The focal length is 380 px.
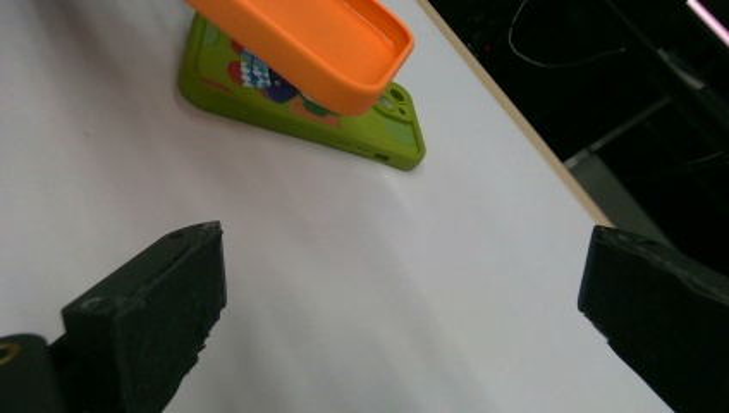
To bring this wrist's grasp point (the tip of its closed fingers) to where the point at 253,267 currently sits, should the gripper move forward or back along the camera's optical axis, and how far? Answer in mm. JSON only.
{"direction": "forward", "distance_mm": 46}

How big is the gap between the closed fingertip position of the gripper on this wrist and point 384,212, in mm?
105

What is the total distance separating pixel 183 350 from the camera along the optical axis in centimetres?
7.1

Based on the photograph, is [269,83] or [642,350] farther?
[269,83]

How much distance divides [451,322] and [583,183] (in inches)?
65.33

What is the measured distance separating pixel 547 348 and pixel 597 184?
1594mm

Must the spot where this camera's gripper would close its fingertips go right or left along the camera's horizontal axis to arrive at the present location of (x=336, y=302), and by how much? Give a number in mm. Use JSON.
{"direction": "left", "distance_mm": 22}

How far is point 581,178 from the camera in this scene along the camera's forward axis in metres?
1.587

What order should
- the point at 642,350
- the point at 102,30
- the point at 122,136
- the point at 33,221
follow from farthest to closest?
1. the point at 102,30
2. the point at 122,136
3. the point at 33,221
4. the point at 642,350

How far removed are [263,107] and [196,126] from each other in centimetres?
3.5

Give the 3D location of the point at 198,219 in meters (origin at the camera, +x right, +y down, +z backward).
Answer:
(-0.070, 0.006, -0.158)

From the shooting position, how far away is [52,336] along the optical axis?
0.114m

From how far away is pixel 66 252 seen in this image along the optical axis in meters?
0.127

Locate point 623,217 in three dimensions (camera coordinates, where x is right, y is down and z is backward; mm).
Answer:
(1060, 46, -1520)

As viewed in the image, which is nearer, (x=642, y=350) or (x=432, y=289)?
(x=642, y=350)

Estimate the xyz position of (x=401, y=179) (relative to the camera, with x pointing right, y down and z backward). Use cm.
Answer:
(2.4, -1.7, -24.2)

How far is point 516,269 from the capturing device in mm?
253

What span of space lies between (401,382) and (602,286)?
10.9 cm

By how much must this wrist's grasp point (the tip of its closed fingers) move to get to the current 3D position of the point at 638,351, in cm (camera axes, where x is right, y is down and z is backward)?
(4.6, 2.2, 3.9)

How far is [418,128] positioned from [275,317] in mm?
165

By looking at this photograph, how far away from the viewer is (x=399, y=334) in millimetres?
178

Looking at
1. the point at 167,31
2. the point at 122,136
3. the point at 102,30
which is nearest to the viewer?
the point at 122,136

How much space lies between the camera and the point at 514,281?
0.805ft

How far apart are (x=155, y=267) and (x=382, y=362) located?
0.405 feet

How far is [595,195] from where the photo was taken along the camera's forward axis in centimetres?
157.0

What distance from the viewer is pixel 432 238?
226 millimetres

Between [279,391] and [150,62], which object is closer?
[279,391]
